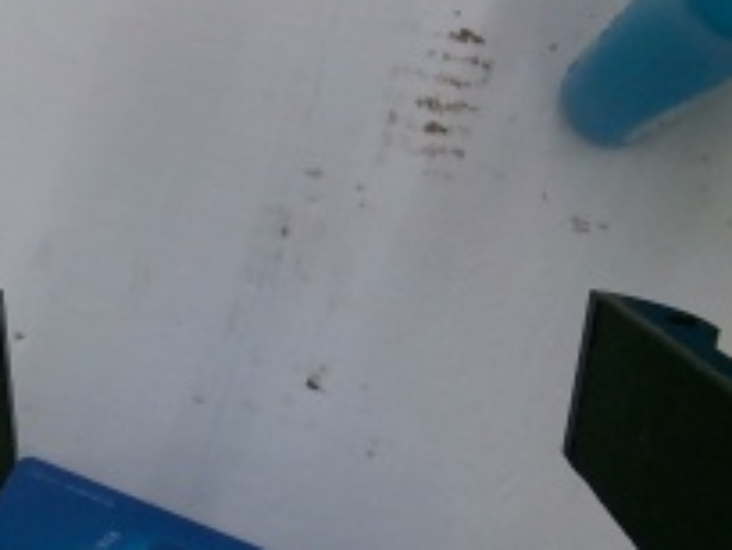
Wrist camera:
1. Please tell me the depth of the surface at column 244, row 519 as seen from the camera.
Around 37.8 centimeters.
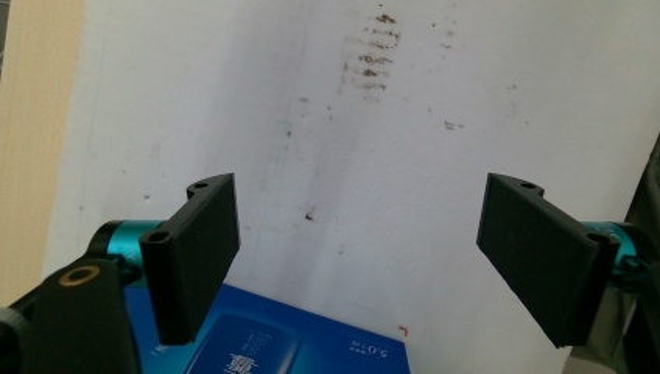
2. Please tell me the depth of the surface at column 561, row 61 as seen from the camera.
Around 27.4 centimeters.
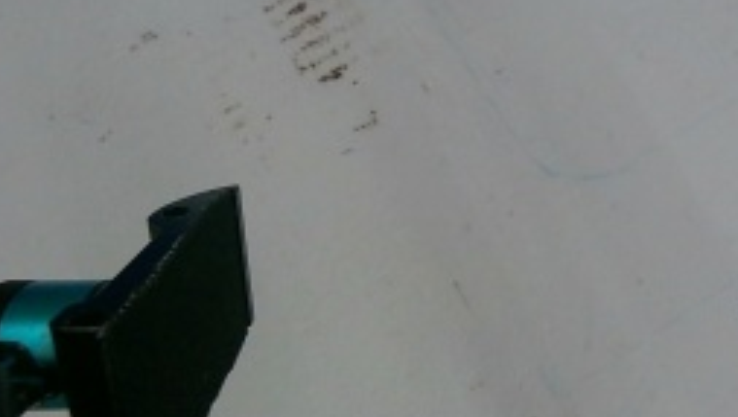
3. Please tell me the depth of the surface at column 529, row 365 as seen from the camera.
Around 27.9 centimeters.
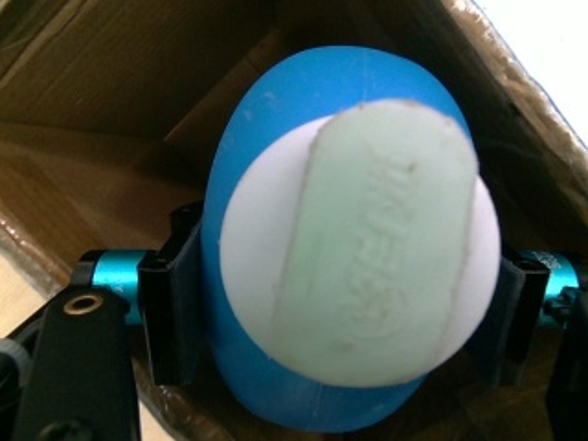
4. Please tell me the depth of the surface at column 111, row 57 as seen from the camera.
Around 13.1 centimeters.
